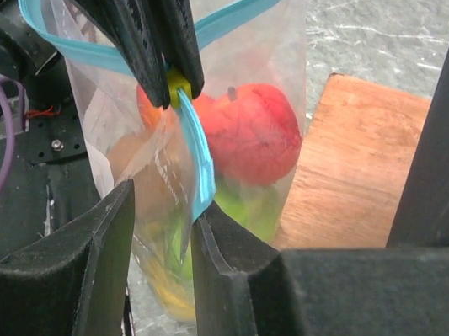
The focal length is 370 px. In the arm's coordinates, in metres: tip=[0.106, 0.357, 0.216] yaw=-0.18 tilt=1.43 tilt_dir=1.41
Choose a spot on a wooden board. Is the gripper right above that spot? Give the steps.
Wooden board: pixel (369, 116)
Going straight down, the gripper lands at: (195, 287)
Gap right in the image ≈ 0.185 m
Gap up in the image ≈ 0.162 m
Image right, in the arm's axes = (cos(yaw), sin(yaw)) = (cos(-0.18), sin(-0.18)) = (0.984, -0.179)
Image up, in the arm's axes = (-sin(yaw), cos(yaw)) = (0.179, 0.984)
Move = gap right * image right + gap up * image up = 0.185 * (0.984, -0.179) + 0.162 * (0.179, 0.984) = (0.211, 0.126) m
Target = tip + move = (0.106, 0.357) + (0.211, 0.126) = (0.317, 0.483) m
Distance to move = sqrt(0.211^2 + 0.126^2) = 0.246 m
Lined up (within 0.02 m)? 0.246 >= 0.02, so no
